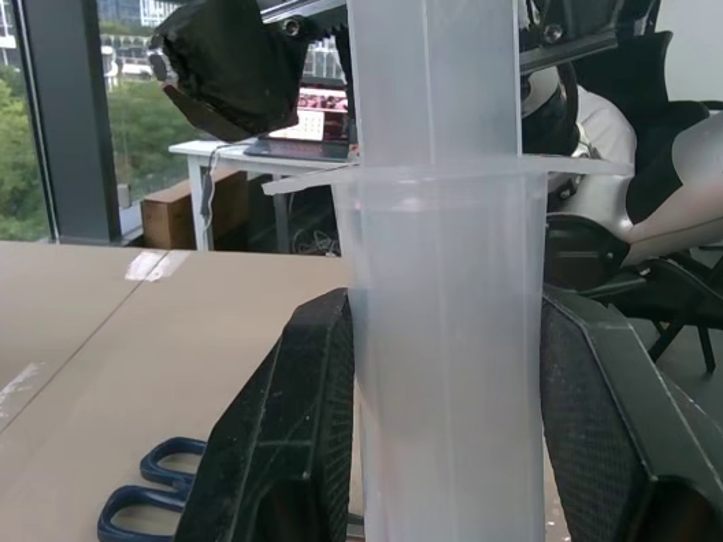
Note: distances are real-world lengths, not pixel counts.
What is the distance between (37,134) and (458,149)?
118.3 centimetres

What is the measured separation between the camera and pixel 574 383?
7.5cm

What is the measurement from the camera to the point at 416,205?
3.37 inches

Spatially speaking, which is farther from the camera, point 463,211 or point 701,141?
point 701,141

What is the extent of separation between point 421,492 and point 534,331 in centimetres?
3.6

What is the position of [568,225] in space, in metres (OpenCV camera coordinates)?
(0.120, -0.027, 0.308)

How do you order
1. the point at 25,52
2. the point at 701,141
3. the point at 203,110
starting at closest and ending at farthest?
the point at 203,110 → the point at 701,141 → the point at 25,52

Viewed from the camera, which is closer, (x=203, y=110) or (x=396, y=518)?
(x=396, y=518)

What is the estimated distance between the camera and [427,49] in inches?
3.40

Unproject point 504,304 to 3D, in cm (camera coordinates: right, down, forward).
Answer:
(2.3, 0.5, 8.7)

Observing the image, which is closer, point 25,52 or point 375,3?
point 375,3

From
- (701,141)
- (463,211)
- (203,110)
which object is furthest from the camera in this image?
(701,141)

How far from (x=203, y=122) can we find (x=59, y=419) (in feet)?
0.961

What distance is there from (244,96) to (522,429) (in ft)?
0.433

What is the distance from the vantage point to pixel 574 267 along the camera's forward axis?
0.315 m

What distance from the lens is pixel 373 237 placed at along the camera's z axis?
0.090 meters

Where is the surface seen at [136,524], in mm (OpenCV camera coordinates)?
(-121, 137, 295)

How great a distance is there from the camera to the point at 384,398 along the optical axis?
0.098 meters

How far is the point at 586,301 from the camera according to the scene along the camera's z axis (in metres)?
0.089

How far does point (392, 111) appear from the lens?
0.292ft

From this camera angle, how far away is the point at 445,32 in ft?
0.283

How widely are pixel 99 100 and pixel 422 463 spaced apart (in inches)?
44.09
